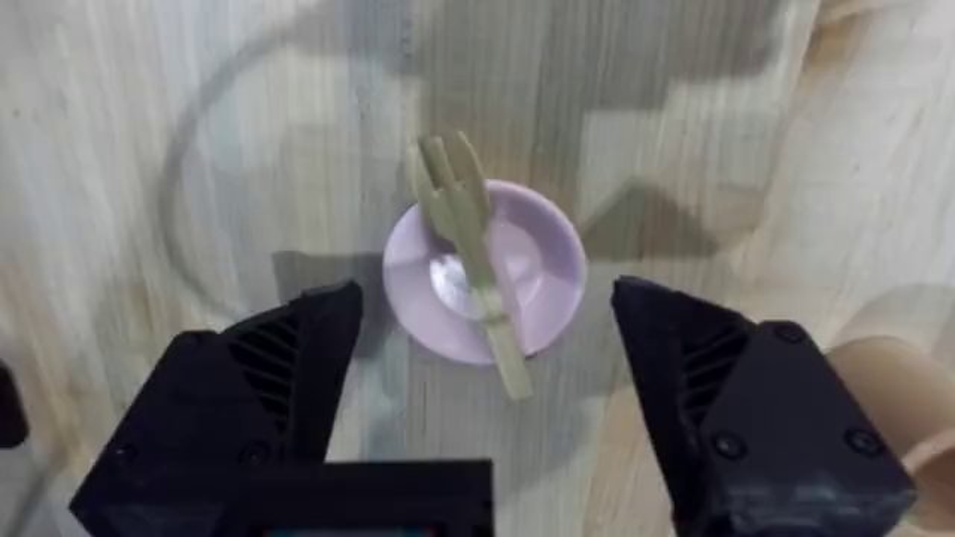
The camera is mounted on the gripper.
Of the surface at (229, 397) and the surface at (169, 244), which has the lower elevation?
the surface at (169, 244)
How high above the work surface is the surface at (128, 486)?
14.4 cm
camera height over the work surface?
20.6 cm
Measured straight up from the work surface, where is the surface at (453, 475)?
14.4 cm
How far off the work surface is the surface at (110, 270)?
0.0 cm
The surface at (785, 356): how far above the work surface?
11.6 cm
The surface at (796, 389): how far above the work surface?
12.5 cm
